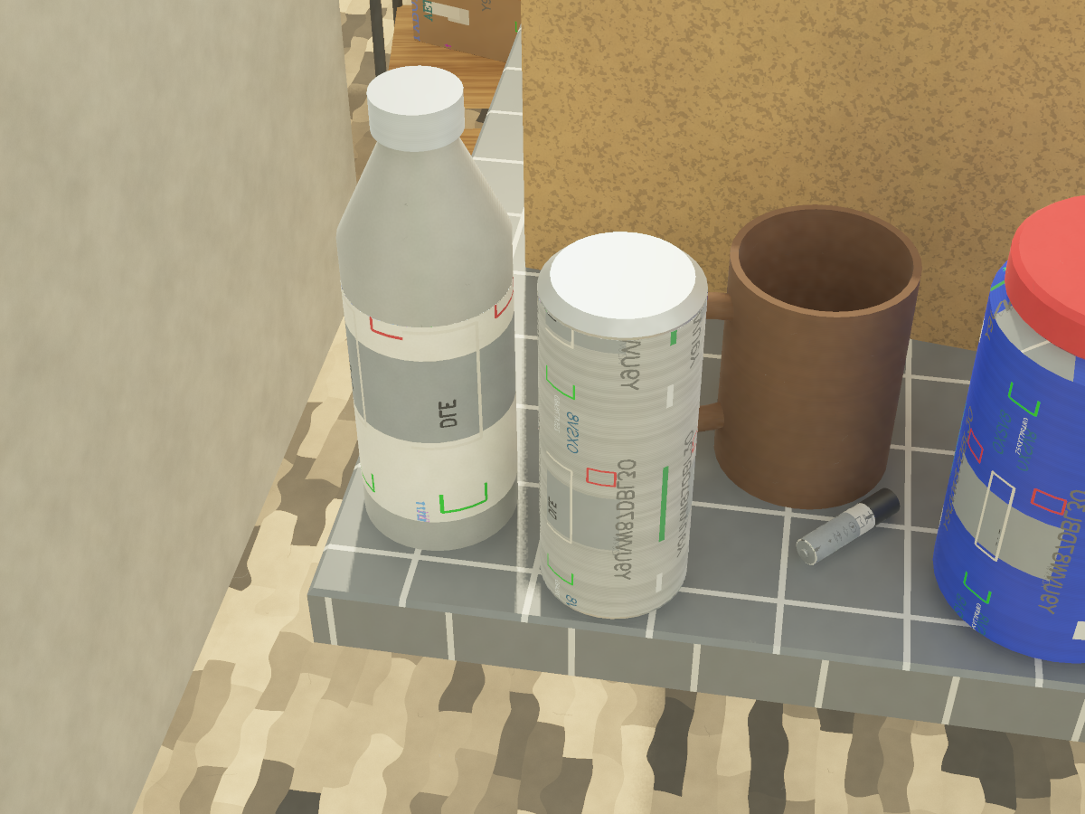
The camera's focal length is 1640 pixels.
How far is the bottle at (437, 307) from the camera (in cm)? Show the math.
Real size ≈ 5.7 cm
Opposite edges: (344, 310), (513, 306)
Size in pixels = √((513 - 344)² + (310 - 306)²) = 169 px
Depth = focal length × real size / size in pixels = 1640 × 5.7 / 169 = 55.3 cm
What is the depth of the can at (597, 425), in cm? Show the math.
Real size ≈ 5.1 cm
Opposite edges: (539, 425), (697, 425)
Size in pixels = 697 - 539 = 158 px
Depth = focal length × real size / size in pixels = 1640 × 5.1 / 158 = 52.9 cm
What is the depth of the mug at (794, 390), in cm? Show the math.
Real size ≈ 11.3 cm
Opposite edges: (774, 504), (828, 205)
Size in pixels = √((828 - 774)² + (504 - 205)²) = 304 px
Depth = focal length × real size / size in pixels = 1640 × 11.3 / 304 = 61.0 cm
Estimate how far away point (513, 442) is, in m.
0.60
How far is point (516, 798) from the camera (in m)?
1.39
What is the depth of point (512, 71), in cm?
86.5
